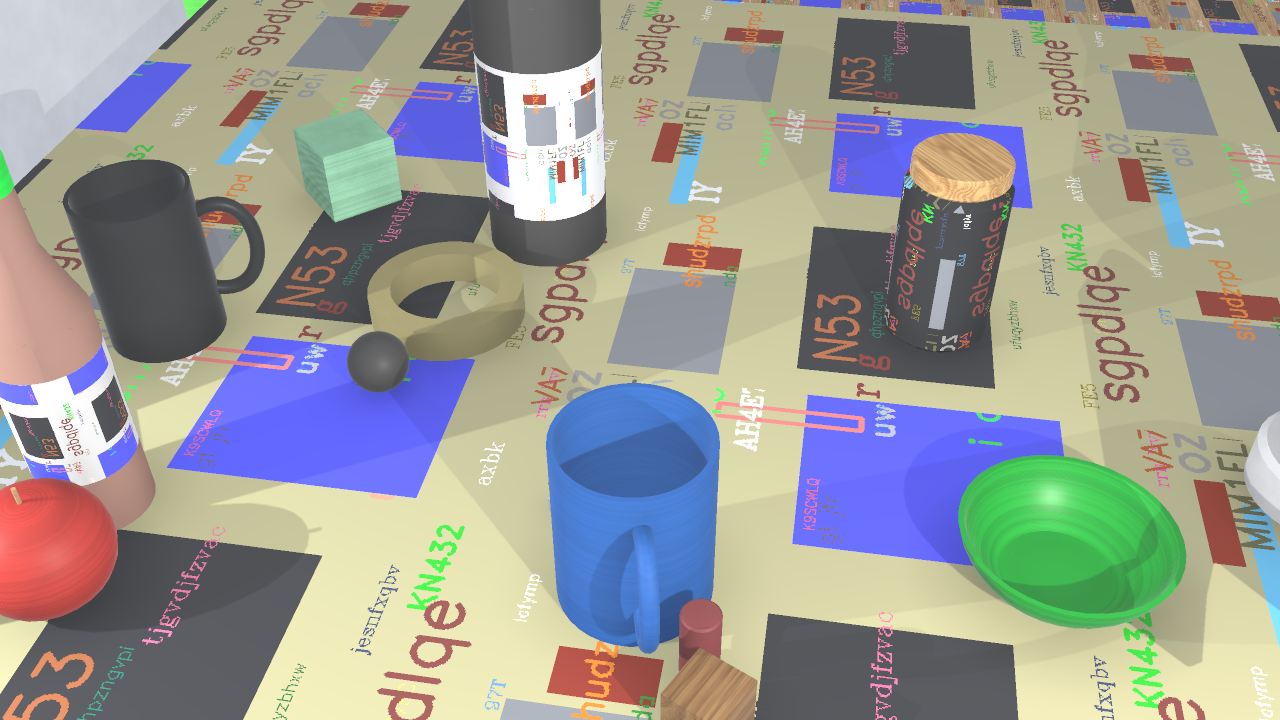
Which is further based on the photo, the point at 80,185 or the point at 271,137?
the point at 271,137

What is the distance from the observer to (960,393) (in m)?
0.817

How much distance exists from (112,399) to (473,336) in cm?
23.5

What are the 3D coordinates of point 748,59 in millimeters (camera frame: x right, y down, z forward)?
(102, -284, 1189)

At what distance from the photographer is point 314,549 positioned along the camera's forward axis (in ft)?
2.352

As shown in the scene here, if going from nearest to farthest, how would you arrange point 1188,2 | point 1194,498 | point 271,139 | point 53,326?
point 53,326 → point 1194,498 → point 271,139 → point 1188,2

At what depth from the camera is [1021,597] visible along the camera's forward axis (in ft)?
2.096

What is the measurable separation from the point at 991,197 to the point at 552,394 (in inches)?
11.90

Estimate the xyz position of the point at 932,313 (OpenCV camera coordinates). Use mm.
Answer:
(191, -30, 824)

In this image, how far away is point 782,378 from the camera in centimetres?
83.0

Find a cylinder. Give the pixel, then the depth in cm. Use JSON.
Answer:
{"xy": [699, 629], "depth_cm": 61.5}

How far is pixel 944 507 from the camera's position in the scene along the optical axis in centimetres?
73.9

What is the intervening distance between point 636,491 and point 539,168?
0.277m

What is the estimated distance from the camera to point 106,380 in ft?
2.246

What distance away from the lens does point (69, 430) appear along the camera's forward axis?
677mm

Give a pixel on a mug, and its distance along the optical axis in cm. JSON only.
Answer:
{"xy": [621, 532], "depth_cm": 60.7}

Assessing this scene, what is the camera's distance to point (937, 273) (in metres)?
0.804

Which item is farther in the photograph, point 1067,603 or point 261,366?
point 261,366

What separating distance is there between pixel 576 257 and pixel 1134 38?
64.3 cm
